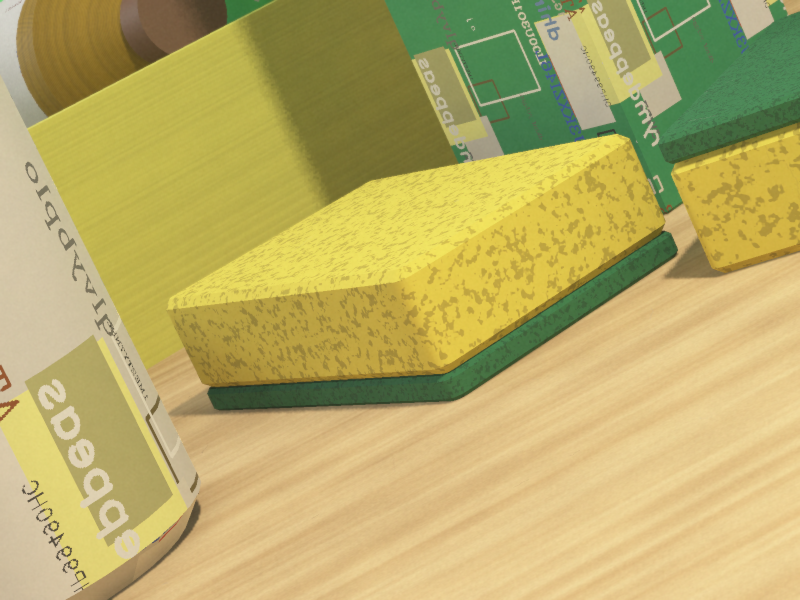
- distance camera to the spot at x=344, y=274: 513 mm
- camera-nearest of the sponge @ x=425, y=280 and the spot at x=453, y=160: The sponge @ x=425, y=280
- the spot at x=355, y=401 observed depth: 529 mm
